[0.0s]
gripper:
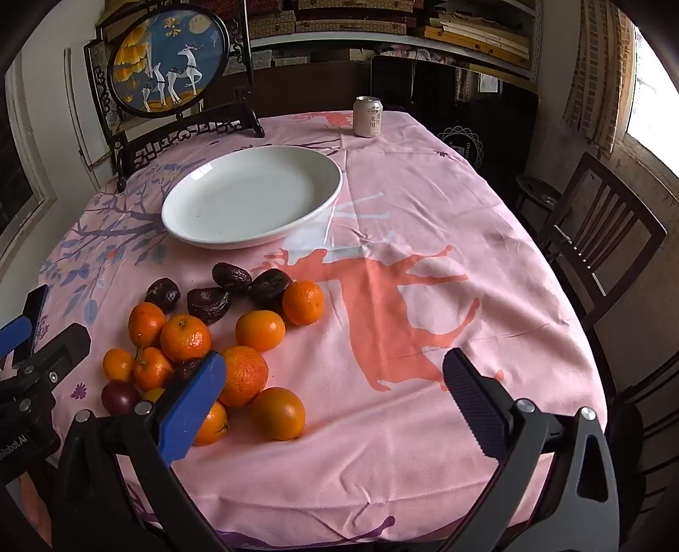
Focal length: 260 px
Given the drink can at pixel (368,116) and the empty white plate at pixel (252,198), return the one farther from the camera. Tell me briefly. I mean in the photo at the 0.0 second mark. The drink can, by depth.
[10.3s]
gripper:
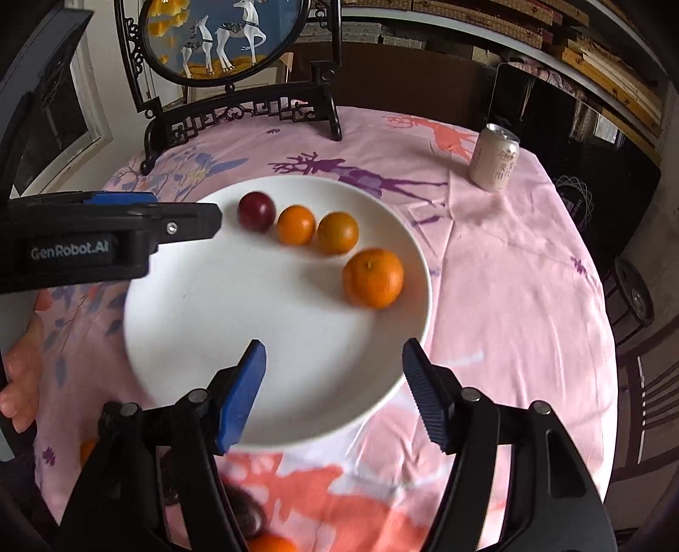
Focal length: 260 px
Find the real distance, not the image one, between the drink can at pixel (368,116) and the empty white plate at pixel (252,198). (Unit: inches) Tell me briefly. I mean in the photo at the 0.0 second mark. Around 12.9in, point to point.
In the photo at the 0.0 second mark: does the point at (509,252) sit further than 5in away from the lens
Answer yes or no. Yes.
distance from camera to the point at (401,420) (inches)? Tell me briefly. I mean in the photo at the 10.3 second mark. It's roughly 6.2in from the lens.
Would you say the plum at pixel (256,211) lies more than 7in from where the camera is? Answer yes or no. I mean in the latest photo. Yes.
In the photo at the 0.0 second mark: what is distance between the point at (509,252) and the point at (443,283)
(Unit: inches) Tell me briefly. That's roughly 4.5in.
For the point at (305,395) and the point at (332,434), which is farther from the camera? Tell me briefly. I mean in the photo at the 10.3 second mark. The point at (305,395) lies farther out.
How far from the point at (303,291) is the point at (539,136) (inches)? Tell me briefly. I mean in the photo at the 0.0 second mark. It comes to 63.6in.
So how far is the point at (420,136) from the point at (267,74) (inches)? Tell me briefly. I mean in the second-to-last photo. Somewhere around 36.8in.
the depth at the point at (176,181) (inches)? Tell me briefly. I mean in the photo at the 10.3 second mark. The depth is 13.3in.
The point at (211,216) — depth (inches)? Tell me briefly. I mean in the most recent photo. That's 4.7in.
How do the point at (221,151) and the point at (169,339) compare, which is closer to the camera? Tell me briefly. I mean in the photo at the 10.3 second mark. Should be the point at (169,339).
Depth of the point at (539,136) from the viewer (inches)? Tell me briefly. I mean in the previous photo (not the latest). Looks like 38.2in.
